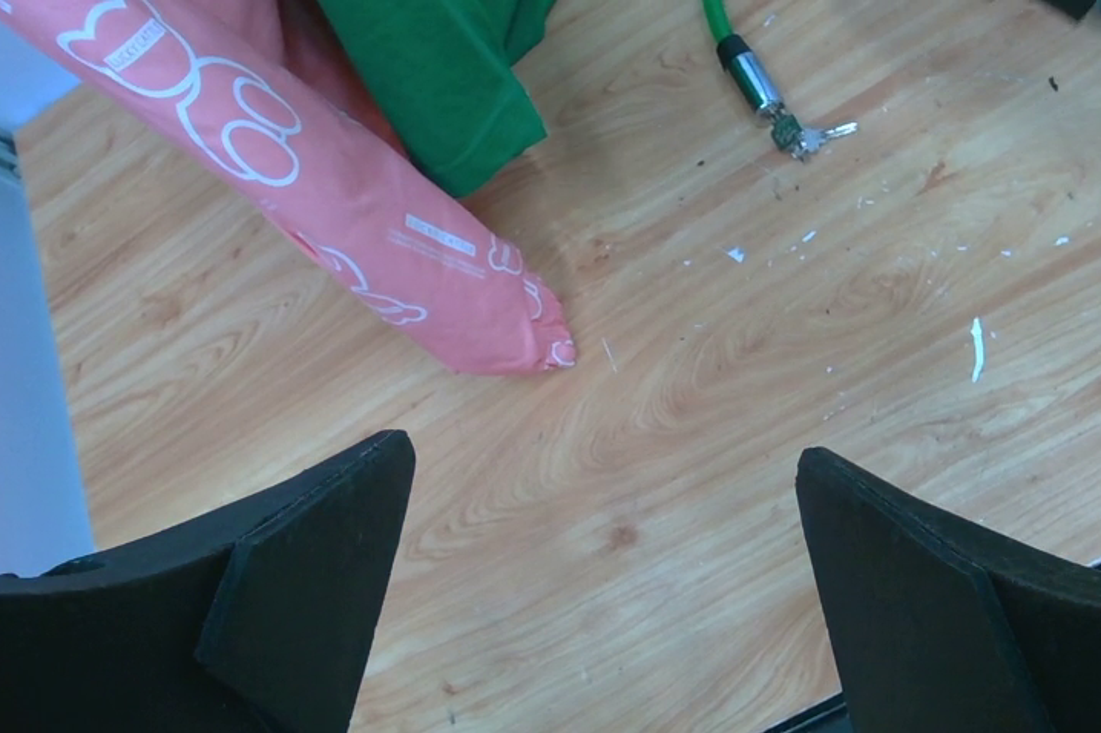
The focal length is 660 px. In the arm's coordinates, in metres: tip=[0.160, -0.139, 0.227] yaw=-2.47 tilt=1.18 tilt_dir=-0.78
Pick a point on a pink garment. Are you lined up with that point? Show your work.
Pink garment: pixel (189, 60)
Spot straight below the gripper: (718, 525)
Offset right in the picture ≈ -0.124 m
Offset up in the picture ≈ 0.118 m
Picture right, in the arm's axes = (cos(yaw), sin(yaw)) = (cos(-2.47), sin(-2.47)) = (-0.783, -0.622)
Picture up, in the arm's axes = (-sin(yaw), cos(yaw)) = (0.622, -0.783)
Move = offset right · picture right + offset up · picture up = -0.124 · (-0.783, -0.622) + 0.118 · (0.622, -0.783) = (0.170, -0.015) m
Target = tip + move = (0.160, -0.139) + (0.170, -0.015) = (0.330, -0.154) m
Length of the move = √(0.170² + (-0.015)²) = 0.171 m
Lined up (within 0.02 m)? 0.171 ≥ 0.02, so no
